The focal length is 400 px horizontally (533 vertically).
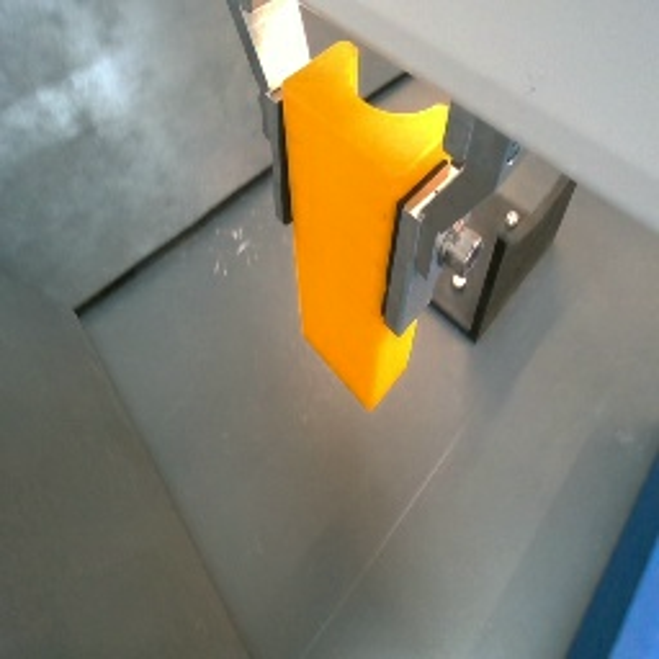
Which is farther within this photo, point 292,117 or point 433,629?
point 433,629

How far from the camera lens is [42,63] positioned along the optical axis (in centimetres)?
30.3

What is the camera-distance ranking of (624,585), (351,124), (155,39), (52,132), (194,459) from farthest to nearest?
1. (155,39)
2. (52,132)
3. (194,459)
4. (624,585)
5. (351,124)

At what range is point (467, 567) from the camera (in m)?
0.220

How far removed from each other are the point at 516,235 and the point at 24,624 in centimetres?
28.3

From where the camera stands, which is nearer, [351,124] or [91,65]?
[351,124]

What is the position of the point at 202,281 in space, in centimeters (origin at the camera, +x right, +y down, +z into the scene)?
(-9.8, -3.1, 33.0)

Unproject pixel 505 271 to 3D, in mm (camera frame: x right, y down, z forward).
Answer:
(120, -30, 262)

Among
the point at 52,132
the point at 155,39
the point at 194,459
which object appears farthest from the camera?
the point at 155,39

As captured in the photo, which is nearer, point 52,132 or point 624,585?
point 624,585

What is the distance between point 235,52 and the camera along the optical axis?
373mm

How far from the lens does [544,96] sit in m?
0.062

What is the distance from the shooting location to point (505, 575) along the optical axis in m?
0.218

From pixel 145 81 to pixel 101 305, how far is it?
0.146 m

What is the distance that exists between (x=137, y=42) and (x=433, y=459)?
1.115 feet

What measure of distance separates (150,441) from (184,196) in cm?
16.4

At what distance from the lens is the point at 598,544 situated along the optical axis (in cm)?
22.4

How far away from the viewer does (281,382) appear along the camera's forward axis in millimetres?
281

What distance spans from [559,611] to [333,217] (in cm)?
19.8

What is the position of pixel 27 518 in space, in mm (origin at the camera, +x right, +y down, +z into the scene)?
(-130, 61, 175)

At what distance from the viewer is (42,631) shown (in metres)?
0.150

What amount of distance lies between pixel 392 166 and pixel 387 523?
172 mm

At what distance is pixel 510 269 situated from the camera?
0.268 m
